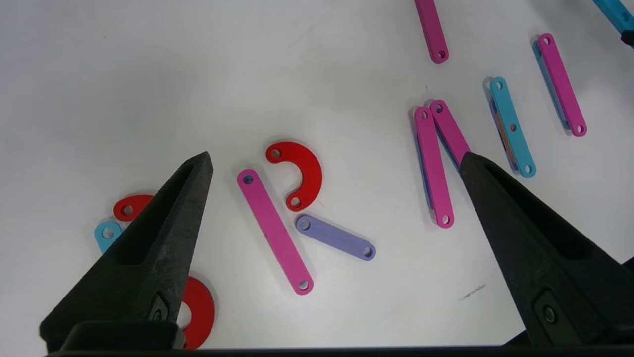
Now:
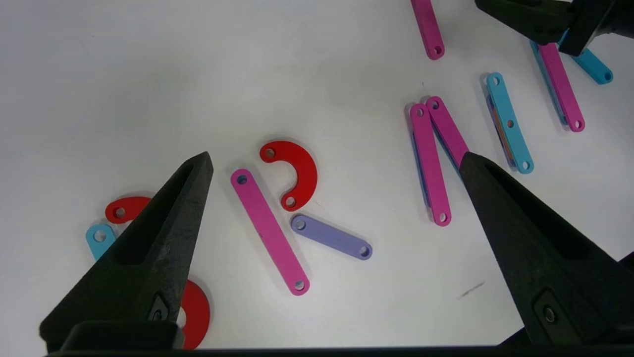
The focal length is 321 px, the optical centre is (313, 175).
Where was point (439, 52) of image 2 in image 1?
[443, 57]
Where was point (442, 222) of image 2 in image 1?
[444, 224]
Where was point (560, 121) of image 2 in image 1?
[562, 126]
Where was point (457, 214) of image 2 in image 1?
[460, 217]
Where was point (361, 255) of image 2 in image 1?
[365, 255]
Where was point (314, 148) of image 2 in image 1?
[319, 150]
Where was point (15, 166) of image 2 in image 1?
[26, 164]
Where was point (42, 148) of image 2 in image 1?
[53, 145]
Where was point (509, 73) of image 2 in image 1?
[513, 78]
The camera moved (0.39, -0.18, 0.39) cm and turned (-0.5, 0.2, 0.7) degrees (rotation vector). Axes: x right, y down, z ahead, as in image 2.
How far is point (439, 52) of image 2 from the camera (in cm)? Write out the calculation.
Match in image 1: (443, 57)
Lens distortion: small
Without the rotation = (443, 57) rotated by (0.5, -0.2, -0.7) degrees = (441, 52)
Shift in x = 441 - 439 = 2 px, too small to triangulate
Depth by eye ≈ 34.6 cm
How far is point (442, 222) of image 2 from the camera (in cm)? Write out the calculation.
Match in image 1: (444, 224)
Lens distortion: small
Without the rotation = (444, 224) rotated by (0.5, -0.2, -0.7) degrees = (443, 219)
Shift in y = 219 - 222 = -3 px, too small to triangulate
Depth by eye ≈ 33.4 cm
